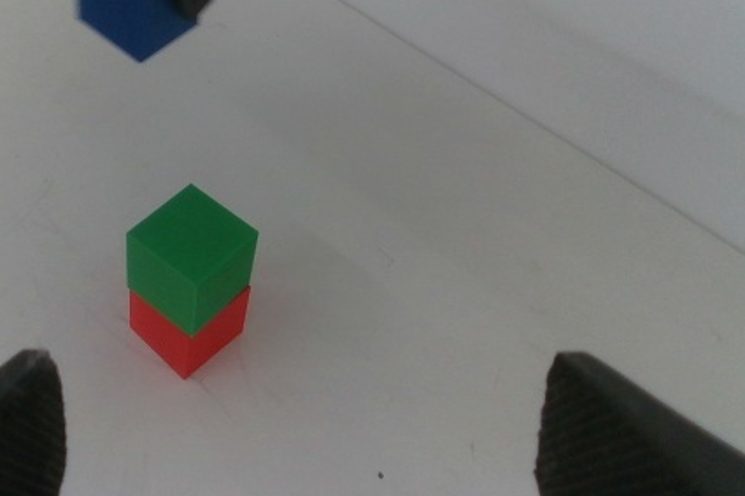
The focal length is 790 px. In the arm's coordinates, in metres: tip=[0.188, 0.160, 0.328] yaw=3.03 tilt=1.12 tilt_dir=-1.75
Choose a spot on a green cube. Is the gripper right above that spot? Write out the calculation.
Green cube: pixel (191, 244)
Going straight down, the gripper lands: below the picture
Offset right in the picture ≈ -0.015 m
Offset up in the picture ≈ 0.206 m
Picture right, in the arm's axes = (cos(yaw), sin(yaw)) = (cos(3.03), sin(3.03)) = (-0.994, 0.111)
Picture up, in the arm's axes = (-sin(yaw), cos(yaw)) = (-0.111, -0.994)
Move = offset right × picture right + offset up × picture up = -0.015 × (-0.994, 0.111) + 0.206 × (-0.111, -0.994) = (-0.008, -0.206) m
Goal = tip + move = (0.188, 0.160) + (-0.008, -0.206) = (0.180, -0.046) m
Length of the move = √((-0.008)² + (-0.206)²) = 0.206 m
Lined up (within 0.02 m)? 0.206 ≥ 0.02, so no
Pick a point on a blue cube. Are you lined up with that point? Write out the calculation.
Blue cube: pixel (127, 0)
Going straight down, the gripper lands: below the picture
Offset right in the picture ≈ -0.057 m
Offset up in the picture ≈ 0.267 m
Picture right, in the arm's axes = (cos(yaw), sin(yaw)) = (cos(3.03), sin(3.03)) = (-0.994, 0.111)
Picture up, in the arm's axes = (-sin(yaw), cos(yaw)) = (-0.111, -0.994)
Move = offset right × picture right + offset up × picture up = -0.057 × (-0.994, 0.111) + 0.267 × (-0.111, -0.994) = (0.027, -0.272) m
Goal = tip + move = (0.188, 0.160) + (0.027, -0.272) = (0.215, -0.112) m
Length of the move = √(0.027² + (-0.272)²) = 0.273 m
Lined up (within 0.02 m)? 0.273 ≥ 0.02, so no
